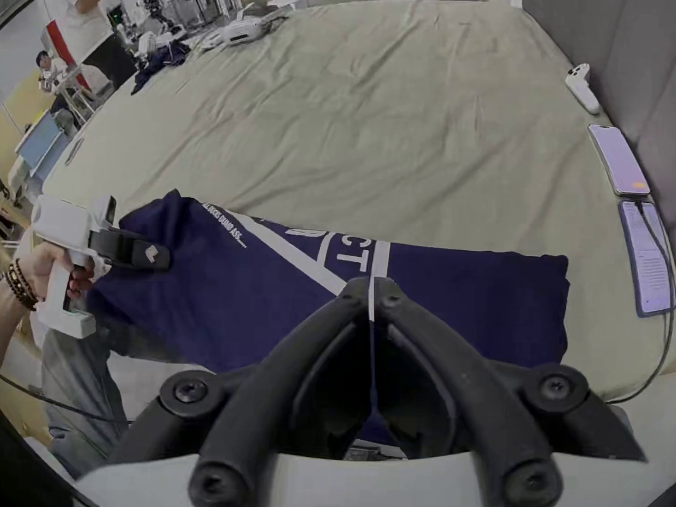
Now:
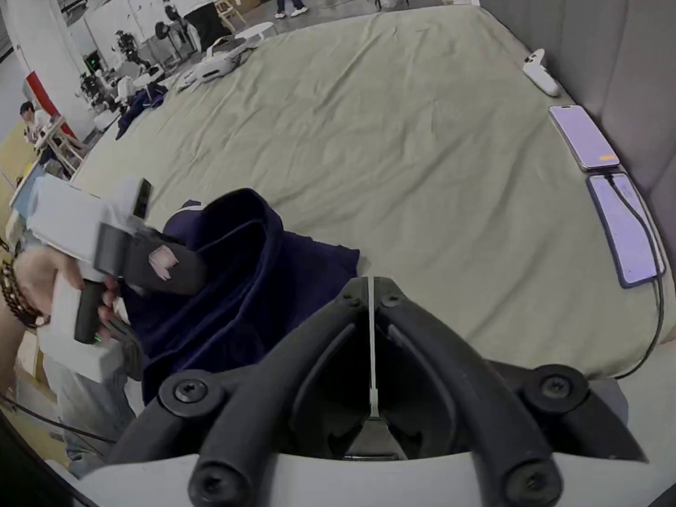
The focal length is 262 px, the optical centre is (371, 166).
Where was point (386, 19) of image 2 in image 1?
[427, 6]
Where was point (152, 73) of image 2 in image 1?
[175, 32]
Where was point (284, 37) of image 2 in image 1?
[317, 10]
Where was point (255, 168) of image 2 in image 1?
[282, 141]
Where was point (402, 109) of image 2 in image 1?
[444, 101]
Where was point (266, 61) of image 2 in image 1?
[298, 32]
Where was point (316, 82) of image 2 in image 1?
[353, 60]
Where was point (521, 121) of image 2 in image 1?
[562, 134]
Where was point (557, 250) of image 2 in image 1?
[587, 270]
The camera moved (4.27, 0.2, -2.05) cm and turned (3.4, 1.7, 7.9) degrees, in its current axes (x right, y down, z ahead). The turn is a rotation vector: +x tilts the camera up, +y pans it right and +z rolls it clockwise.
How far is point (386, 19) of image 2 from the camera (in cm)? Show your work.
In image 1: (427, 6)
Lens distortion: too large to triangulate
Depth ≈ 86.1 cm
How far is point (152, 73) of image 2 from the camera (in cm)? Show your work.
In image 1: (175, 32)
Lens distortion: too large to triangulate
Depth ≈ 301.2 cm
